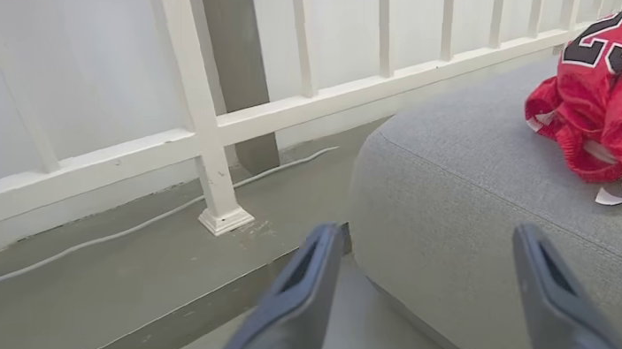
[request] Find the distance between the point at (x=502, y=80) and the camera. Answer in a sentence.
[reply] The distance from the camera to the point at (x=502, y=80) is 59.0 cm.
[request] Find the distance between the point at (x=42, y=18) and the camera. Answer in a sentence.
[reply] The distance from the camera to the point at (x=42, y=18) is 78.6 cm.
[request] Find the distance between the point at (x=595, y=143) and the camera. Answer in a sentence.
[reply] The distance from the camera to the point at (x=595, y=143) is 36.2 cm.
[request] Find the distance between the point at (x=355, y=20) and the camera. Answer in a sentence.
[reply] The distance from the camera to the point at (x=355, y=20) is 108.4 cm.
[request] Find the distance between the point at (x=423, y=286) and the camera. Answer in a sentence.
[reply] The distance from the camera to the point at (x=423, y=286) is 49.7 cm.
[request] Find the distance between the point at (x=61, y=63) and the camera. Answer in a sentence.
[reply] The distance from the camera to the point at (x=61, y=63) is 82.0 cm.
